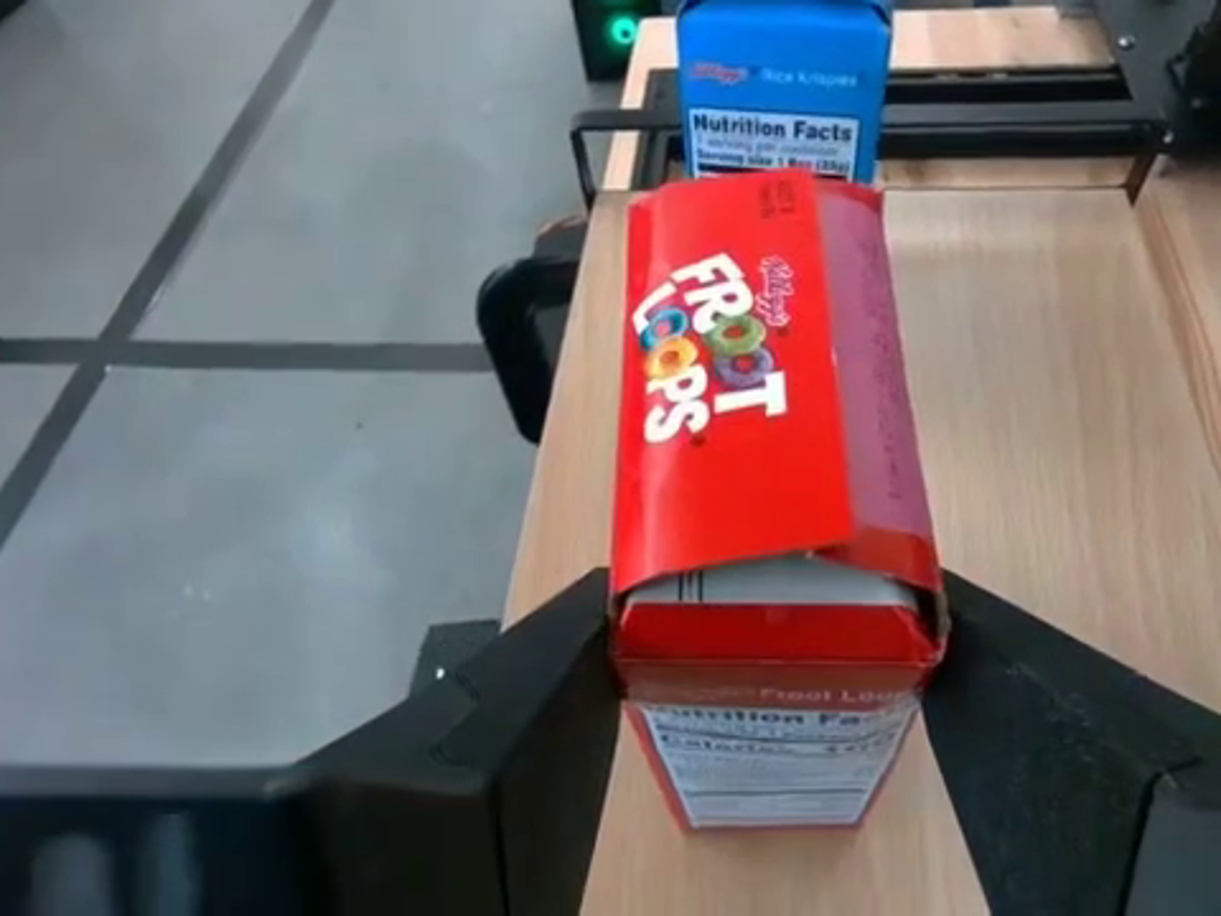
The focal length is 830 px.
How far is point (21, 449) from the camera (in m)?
1.568
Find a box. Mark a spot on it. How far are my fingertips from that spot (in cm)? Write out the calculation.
Where the fingertips would meet: pixel (781, 609), depth: about 11.0 cm
Box: pixel (782, 59), depth: about 16.0 cm
Ahead = object depth - fingertip depth = 16.0 - 11.0 = 5.0 cm
Right of the fingertips: about 0.5 cm
Down from the fingertips: about -9.8 cm
Distance = sqrt(ahead^2 + right^2 + down^2) = sqrt(5.0^2 + 0.5^2 + (-9.8)^2) = 11.0 cm
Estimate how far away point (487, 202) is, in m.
1.898
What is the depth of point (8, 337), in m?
1.742
